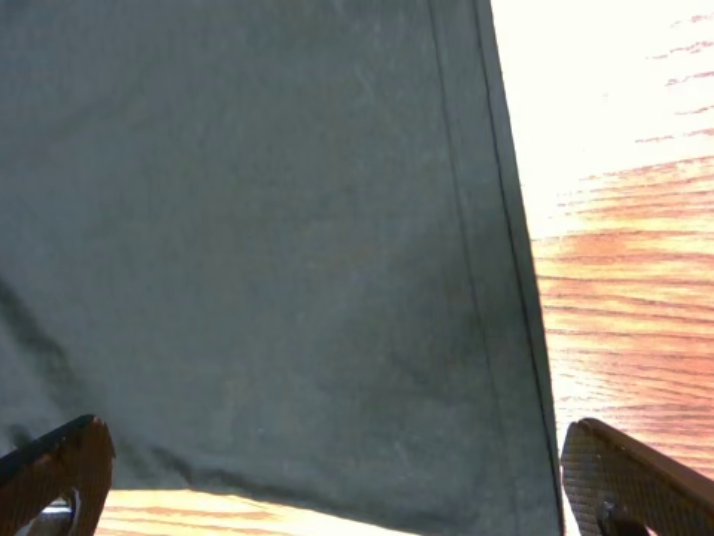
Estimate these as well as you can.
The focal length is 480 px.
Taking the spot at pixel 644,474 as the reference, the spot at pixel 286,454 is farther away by 19.5 cm.
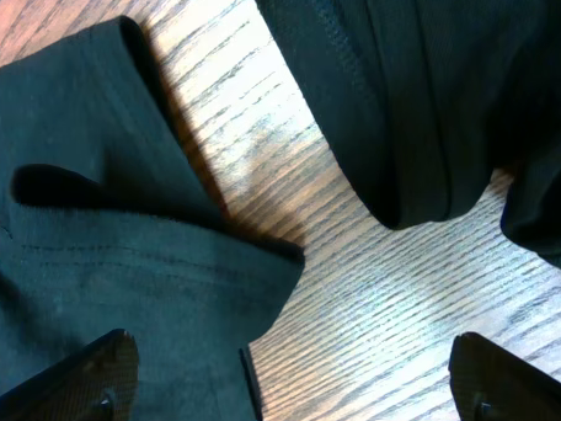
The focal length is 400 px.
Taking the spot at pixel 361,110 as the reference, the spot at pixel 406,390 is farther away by 4.0 cm.
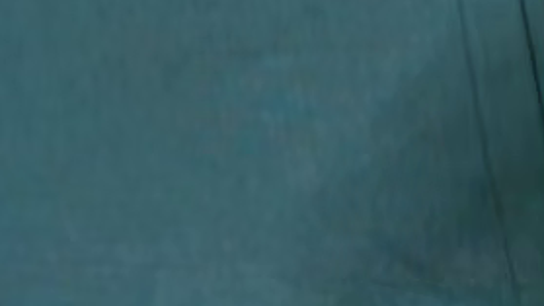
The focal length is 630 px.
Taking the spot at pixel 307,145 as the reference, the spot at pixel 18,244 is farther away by 9.1 cm.
